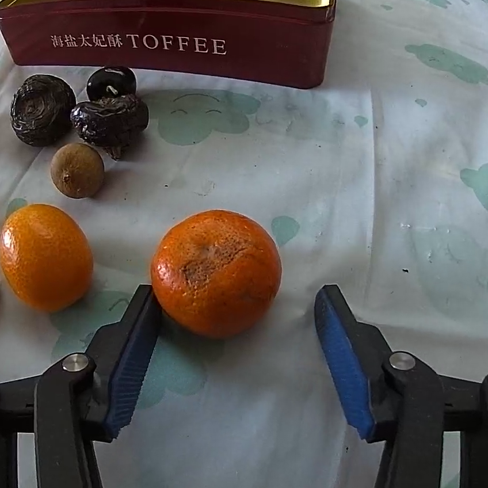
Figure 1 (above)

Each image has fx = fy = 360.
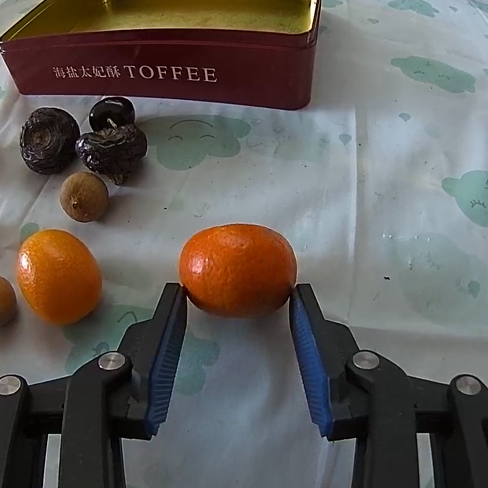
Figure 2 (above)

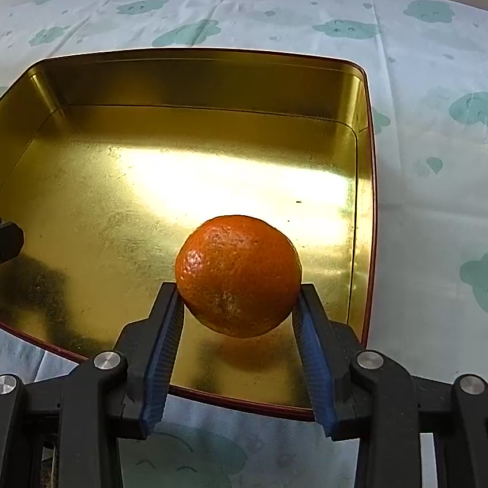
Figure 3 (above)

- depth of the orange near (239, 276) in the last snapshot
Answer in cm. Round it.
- 10 cm.
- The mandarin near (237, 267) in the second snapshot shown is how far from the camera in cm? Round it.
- 11 cm.
